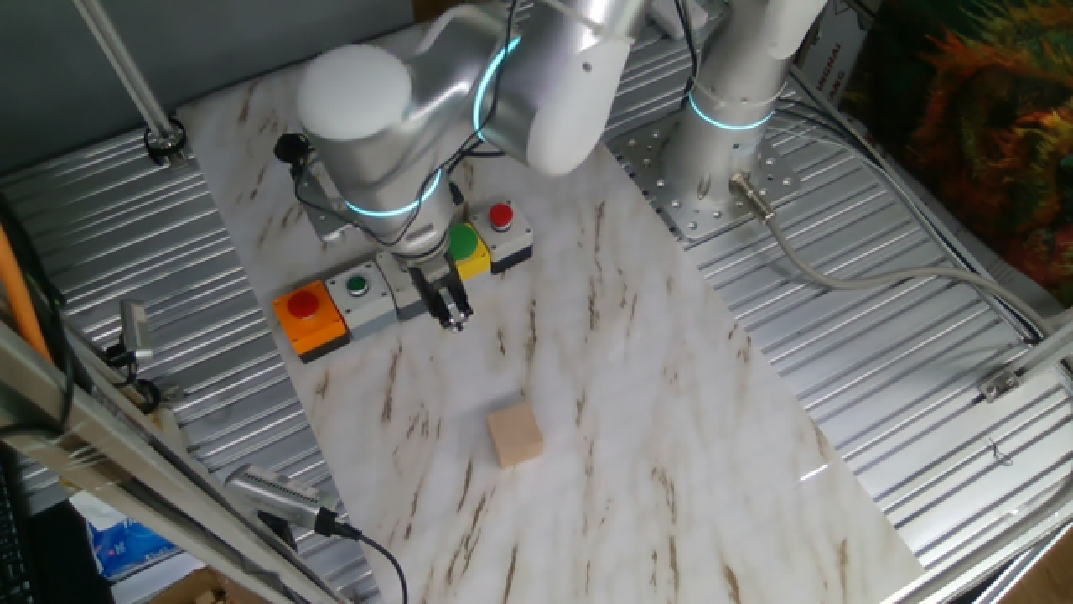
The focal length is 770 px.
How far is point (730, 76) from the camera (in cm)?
101.7
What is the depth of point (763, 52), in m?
0.969
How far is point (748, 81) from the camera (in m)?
1.014
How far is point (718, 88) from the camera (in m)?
1.042
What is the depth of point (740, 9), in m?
0.935
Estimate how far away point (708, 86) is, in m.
1.055
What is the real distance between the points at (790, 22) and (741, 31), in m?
0.062
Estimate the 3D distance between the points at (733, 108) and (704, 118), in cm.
5.0
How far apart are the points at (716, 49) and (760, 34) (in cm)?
7.8
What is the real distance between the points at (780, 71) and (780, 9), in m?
0.134
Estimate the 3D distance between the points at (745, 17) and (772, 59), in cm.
7.3
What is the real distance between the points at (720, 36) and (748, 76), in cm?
6.4
